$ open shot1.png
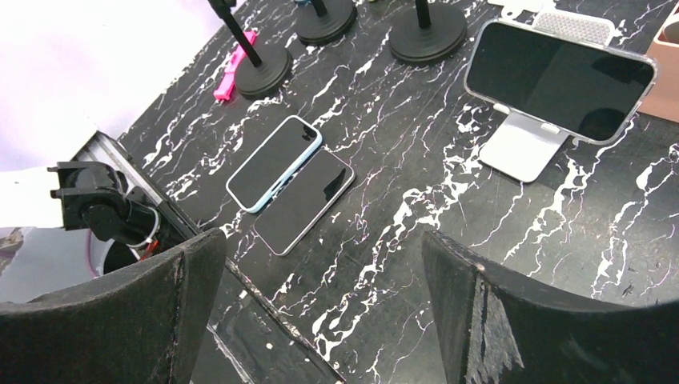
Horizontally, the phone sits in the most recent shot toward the right.
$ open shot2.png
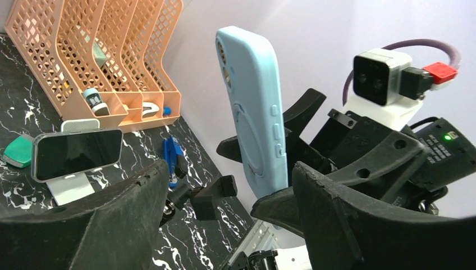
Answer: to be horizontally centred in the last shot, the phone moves right.
